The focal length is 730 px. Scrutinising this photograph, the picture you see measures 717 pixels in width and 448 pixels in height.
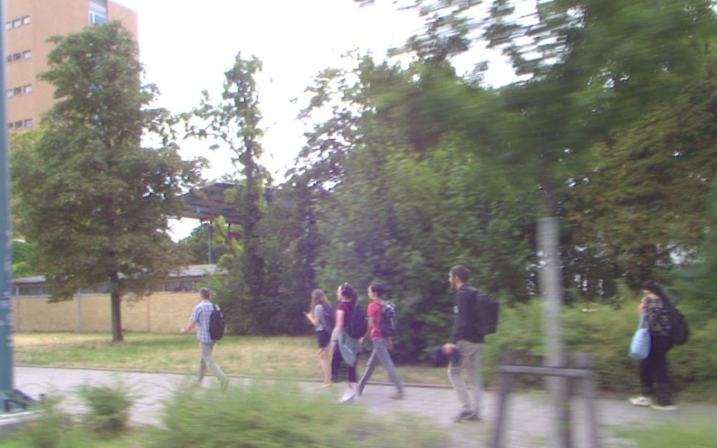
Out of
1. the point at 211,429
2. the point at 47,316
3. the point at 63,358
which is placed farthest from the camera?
the point at 47,316

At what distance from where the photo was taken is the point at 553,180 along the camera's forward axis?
205 inches

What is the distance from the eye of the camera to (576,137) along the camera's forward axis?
16.1 ft

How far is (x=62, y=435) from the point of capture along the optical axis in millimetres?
7796

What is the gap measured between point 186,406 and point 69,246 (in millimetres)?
19193

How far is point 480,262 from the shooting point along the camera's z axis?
15757mm

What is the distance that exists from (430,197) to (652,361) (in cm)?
766

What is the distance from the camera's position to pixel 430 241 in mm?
15861

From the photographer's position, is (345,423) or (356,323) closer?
(345,423)

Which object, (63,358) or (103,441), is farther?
(63,358)

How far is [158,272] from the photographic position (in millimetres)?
25601

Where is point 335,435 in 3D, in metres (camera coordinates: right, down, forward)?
(-0.18, 1.58, 5.51)

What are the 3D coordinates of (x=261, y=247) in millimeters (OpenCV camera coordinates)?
(-3914, 909, 29474)

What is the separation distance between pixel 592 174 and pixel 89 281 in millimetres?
22509

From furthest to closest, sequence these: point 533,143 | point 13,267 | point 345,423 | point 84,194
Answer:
1. point 84,194
2. point 13,267
3. point 345,423
4. point 533,143

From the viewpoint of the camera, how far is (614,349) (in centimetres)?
1030

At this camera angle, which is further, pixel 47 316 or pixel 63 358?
pixel 47 316

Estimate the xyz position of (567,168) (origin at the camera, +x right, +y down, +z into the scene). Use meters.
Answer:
(1.42, -0.36, 5.04)

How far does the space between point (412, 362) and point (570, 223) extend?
1136 centimetres

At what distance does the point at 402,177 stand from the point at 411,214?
2.58 ft

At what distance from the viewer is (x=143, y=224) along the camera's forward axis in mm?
25558

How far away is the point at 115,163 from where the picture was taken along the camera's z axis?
26.0 meters

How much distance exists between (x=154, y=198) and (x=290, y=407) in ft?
70.7
